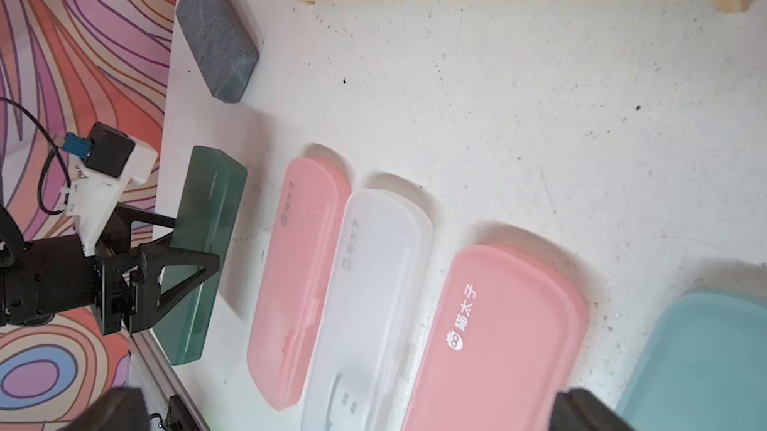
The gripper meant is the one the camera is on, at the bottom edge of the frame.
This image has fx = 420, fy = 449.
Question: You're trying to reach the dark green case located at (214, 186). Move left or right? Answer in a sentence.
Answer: In this image, the dark green case located at (214, 186) sits on the gripper's left.

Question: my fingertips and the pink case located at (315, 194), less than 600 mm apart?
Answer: yes

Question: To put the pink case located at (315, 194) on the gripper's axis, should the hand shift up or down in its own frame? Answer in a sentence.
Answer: For pointing at the pink case located at (315, 194), the required vertical shift in the tool frame is down.

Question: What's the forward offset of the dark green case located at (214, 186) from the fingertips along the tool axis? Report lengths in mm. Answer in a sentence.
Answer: Looking down the gripper's axis, the fingertips are behind the dark green case located at (214, 186) by 297 mm.

